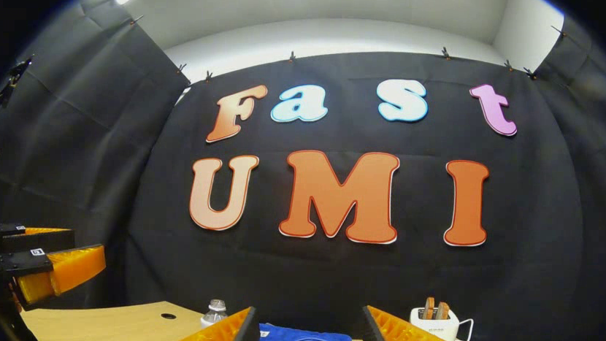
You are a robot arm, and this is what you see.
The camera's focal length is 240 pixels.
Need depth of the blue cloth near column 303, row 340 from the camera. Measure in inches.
It's roughly 18 inches from the lens.
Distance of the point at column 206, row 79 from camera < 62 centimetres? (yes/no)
No
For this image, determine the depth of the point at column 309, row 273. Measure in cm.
61 centimetres.
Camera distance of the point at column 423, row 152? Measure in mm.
Approximately 659 millimetres.
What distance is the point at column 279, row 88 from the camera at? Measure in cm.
About 102 centimetres.
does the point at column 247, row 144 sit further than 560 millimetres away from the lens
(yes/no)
Yes
